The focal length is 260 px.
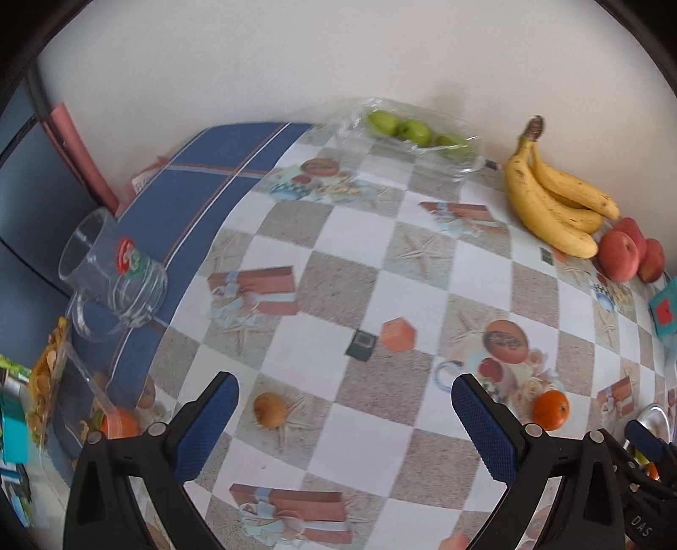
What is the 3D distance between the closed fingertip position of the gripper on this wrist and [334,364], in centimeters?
7.6

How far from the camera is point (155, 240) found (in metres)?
0.278

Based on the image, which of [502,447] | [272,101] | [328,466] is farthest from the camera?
[272,101]

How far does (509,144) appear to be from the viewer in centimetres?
28.1

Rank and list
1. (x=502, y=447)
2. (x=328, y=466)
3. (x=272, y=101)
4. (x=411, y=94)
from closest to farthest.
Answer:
1. (x=502, y=447)
2. (x=328, y=466)
3. (x=411, y=94)
4. (x=272, y=101)

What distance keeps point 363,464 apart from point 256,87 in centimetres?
55.8

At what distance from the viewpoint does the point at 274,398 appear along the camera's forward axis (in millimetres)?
176

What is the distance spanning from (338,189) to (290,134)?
0.585 ft

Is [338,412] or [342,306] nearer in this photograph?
[338,412]

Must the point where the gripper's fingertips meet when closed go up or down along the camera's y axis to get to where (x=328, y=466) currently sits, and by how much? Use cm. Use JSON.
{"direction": "down", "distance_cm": 9.5}

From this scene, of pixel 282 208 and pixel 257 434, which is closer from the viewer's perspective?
pixel 257 434

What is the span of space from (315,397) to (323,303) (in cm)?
8.0

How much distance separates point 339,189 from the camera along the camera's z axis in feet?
0.941

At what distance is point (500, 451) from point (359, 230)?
0.228 metres

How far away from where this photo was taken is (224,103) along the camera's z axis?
0.371 m

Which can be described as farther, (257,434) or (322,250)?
(322,250)

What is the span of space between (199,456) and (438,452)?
0.175m

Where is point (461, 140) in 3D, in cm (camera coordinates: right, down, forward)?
(15.3, -20.3, 26.6)

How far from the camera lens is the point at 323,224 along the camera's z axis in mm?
259

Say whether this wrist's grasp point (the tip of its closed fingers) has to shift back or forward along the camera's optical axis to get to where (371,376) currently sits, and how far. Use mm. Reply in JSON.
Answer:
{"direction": "forward", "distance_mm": 68}

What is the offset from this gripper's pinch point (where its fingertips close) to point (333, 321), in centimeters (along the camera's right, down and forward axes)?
(-0.8, -1.5, 8.9)

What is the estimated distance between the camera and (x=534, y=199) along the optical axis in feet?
0.748

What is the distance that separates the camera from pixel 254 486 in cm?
16.0

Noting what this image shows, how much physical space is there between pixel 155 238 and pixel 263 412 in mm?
278

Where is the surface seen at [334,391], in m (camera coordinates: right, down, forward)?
(-0.006, 0.074, 0.195)

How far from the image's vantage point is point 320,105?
1.128 feet

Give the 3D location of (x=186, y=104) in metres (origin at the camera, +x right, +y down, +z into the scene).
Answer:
(-0.345, -0.427, 0.375)
